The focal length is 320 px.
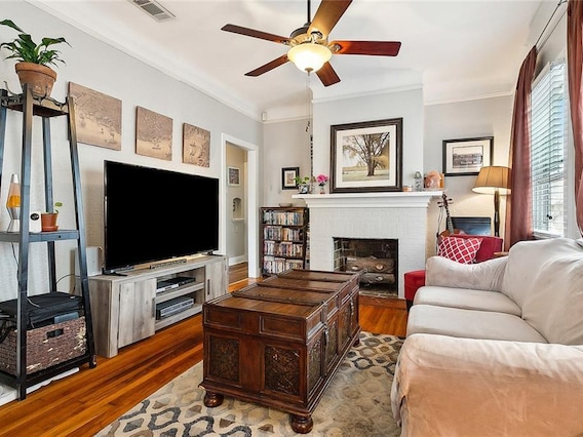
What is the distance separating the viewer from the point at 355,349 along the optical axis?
2.46 meters

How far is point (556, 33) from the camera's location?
2.43 metres

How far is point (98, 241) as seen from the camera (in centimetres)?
289

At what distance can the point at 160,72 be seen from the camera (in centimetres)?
348

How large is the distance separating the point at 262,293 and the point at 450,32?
3.05 metres

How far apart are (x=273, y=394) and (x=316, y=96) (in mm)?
3896

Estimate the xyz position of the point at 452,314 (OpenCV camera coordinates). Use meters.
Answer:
(0.95, 0.57, 1.87)

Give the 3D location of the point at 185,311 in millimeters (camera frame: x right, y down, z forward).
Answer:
(-1057, 926, 3196)

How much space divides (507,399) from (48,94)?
9.38 feet

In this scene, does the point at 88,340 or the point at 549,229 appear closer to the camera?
the point at 88,340

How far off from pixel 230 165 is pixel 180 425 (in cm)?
541

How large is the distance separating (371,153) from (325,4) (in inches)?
98.2

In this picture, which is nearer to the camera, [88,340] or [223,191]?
[88,340]

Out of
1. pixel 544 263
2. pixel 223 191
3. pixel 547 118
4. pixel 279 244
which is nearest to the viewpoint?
pixel 544 263

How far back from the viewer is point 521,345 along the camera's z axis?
1.00 metres

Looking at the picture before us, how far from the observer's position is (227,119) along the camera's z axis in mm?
4602

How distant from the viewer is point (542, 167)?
2.76 meters

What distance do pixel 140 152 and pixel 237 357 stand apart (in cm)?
244

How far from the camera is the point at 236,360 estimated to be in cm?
170

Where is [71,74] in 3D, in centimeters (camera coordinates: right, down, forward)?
(-179, -117, 262)

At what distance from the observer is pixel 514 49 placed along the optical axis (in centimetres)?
337

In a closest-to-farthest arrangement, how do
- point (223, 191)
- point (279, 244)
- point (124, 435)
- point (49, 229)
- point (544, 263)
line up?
point (124, 435), point (544, 263), point (49, 229), point (223, 191), point (279, 244)
